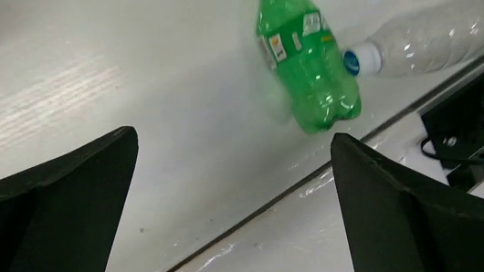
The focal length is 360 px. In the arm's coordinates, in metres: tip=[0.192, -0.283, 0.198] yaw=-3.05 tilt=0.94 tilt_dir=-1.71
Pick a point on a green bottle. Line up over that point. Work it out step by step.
Green bottle: at (299, 47)
Going straight down, the gripper lands at: (179, 120)
Offset right in the picture ≈ 0.089 m
Offset up in the picture ≈ 0.061 m
Picture right, in the arm's axes = (cos(yaw), sin(yaw)) = (cos(-3.05), sin(-3.05)) = (-0.996, -0.091)
Picture up, in the arm's axes = (-sin(yaw), cos(yaw)) = (0.091, -0.996)
Move = offset right × picture right + offset up × picture up = 0.089 × (-0.996, -0.091) + 0.061 × (0.091, -0.996) = (-0.083, -0.069) m
Target = tip + move = (0.192, -0.283) + (-0.083, -0.069) = (0.109, -0.352) m
Length of the move = √((-0.083)² + (-0.069)²) = 0.108 m
Lined up already (within 0.02 m)? 0.108 ≥ 0.02, so no
